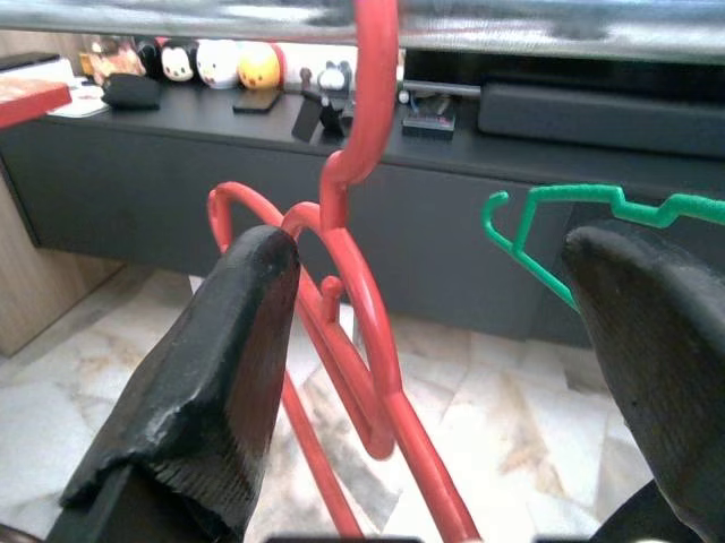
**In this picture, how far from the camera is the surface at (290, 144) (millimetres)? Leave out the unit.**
798

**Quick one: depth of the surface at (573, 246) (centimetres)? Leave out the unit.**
9.4

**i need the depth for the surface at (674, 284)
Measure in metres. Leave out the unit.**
0.068

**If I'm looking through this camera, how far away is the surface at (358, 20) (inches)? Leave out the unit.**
3.8

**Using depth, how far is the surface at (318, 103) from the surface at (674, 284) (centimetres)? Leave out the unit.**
86.0

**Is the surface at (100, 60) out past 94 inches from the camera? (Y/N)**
N

